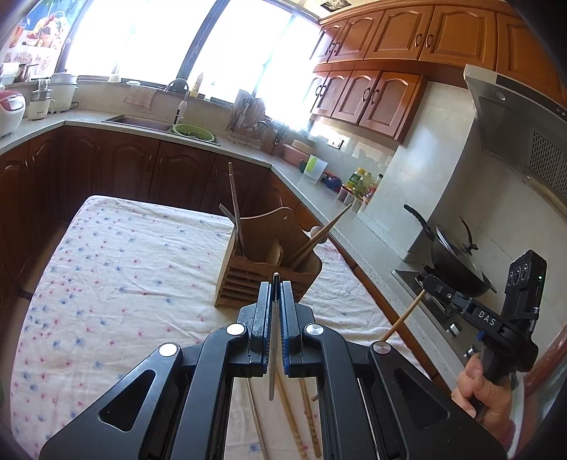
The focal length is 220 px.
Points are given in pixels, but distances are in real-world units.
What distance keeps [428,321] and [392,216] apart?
0.559 m

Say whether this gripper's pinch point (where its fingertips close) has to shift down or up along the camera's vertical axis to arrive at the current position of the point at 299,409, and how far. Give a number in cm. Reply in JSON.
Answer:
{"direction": "down", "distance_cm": 22.1}

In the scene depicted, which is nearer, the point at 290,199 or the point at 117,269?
the point at 117,269

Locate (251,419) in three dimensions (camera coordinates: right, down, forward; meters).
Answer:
(-0.027, 0.242, 0.204)

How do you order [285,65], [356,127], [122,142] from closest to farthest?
[122,142] → [356,127] → [285,65]

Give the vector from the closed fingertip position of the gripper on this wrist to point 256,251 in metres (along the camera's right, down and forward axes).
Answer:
(-0.028, -0.003, 0.239)

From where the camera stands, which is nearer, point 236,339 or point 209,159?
point 236,339

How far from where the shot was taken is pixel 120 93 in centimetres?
113.9

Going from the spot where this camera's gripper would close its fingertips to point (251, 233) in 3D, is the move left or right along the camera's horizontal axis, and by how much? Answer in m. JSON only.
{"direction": "left", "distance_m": 0.035}

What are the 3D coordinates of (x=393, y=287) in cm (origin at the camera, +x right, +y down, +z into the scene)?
(35.7, 16.3, 56.6)

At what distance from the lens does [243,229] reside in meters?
0.351

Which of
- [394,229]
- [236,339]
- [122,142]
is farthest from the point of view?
[122,142]

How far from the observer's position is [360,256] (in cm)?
66.7

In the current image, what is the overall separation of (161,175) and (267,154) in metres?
0.821

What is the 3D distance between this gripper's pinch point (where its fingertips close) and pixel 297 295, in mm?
251

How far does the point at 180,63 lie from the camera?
52.09 inches

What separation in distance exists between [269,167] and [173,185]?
0.618 meters

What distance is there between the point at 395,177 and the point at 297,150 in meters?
0.935

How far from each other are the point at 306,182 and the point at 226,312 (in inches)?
42.63

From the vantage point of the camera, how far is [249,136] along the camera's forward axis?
1579mm

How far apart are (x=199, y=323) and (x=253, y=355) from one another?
28.7 centimetres

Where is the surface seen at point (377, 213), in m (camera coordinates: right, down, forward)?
(0.518, -0.095, 0.994)

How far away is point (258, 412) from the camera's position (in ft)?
0.712

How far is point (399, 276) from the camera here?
62.1cm

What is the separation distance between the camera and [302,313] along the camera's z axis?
86 millimetres

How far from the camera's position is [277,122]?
5.210 ft

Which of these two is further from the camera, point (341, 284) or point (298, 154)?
point (298, 154)
